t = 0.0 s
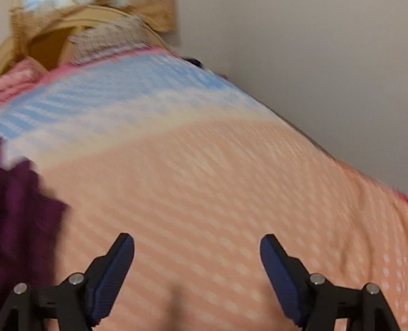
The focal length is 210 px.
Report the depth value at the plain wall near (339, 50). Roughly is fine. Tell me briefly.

Roughly 81 cm from the viewpoint.

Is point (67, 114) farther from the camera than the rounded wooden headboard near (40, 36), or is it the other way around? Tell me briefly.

The rounded wooden headboard near (40, 36).

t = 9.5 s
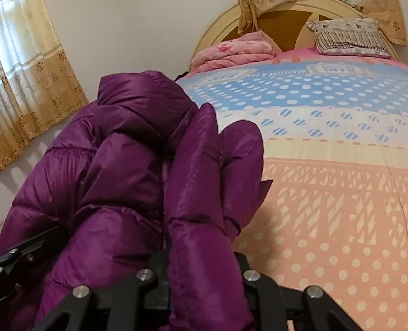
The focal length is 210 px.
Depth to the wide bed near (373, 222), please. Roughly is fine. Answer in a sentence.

The camera is 18 cm from the wide bed near (373, 222).

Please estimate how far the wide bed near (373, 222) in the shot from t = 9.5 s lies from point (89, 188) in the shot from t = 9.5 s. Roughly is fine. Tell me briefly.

roughly 27 cm

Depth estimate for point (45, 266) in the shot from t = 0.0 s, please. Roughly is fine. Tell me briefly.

Somewhere near 17 cm.

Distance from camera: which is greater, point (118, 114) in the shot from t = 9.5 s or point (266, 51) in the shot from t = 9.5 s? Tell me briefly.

Point (266, 51) in the shot from t = 9.5 s, by depth.

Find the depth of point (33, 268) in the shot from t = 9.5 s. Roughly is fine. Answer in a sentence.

Point (33, 268) in the shot from t = 9.5 s sits about 10 cm away.

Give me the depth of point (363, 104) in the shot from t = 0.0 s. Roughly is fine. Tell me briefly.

About 81 cm from the camera.

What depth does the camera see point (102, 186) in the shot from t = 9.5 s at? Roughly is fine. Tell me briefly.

Depth: 12 cm.

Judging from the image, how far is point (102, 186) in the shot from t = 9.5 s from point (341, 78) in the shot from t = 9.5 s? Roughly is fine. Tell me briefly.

80 cm or so.

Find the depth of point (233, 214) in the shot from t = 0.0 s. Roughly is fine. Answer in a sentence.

It's about 25 cm away.

